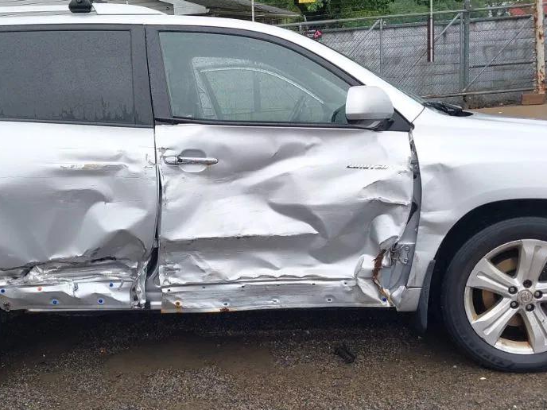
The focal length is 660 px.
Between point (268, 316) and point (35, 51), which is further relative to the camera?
point (268, 316)

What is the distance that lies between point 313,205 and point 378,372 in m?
0.99

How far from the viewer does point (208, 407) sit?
10.6 feet

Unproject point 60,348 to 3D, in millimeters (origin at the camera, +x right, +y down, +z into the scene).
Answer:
(-1293, 870, 3924)

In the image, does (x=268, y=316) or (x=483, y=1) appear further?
(x=483, y=1)

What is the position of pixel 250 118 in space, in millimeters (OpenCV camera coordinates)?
(-123, -449, 3419)

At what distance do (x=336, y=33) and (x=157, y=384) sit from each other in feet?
36.9

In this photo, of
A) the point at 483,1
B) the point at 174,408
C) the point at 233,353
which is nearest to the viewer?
the point at 174,408

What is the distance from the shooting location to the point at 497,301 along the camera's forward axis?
347 cm

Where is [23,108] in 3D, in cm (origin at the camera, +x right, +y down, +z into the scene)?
(-129, -50, 330)

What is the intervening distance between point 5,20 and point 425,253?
2.53m

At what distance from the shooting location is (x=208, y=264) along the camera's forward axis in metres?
3.31

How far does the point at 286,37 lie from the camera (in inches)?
136

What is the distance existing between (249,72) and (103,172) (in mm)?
931

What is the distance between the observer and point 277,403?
3.25 m

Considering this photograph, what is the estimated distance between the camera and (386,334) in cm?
403

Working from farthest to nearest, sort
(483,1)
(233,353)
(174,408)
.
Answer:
(483,1), (233,353), (174,408)

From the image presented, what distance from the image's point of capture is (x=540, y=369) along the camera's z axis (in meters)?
3.48

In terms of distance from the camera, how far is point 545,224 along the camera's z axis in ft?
11.0

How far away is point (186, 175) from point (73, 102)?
2.33ft

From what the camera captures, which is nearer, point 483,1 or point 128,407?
point 128,407

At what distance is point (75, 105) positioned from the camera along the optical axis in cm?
331

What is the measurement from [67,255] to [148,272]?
413mm
